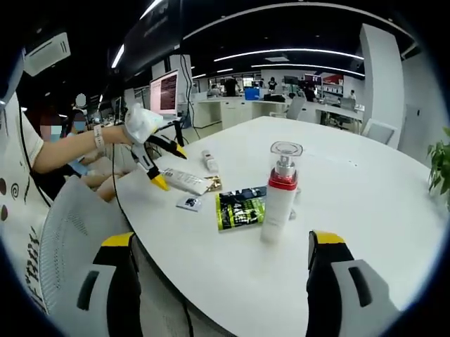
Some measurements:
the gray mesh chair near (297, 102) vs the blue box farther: The blue box.
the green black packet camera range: 305 millimeters.
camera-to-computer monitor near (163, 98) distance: 667 millimeters.
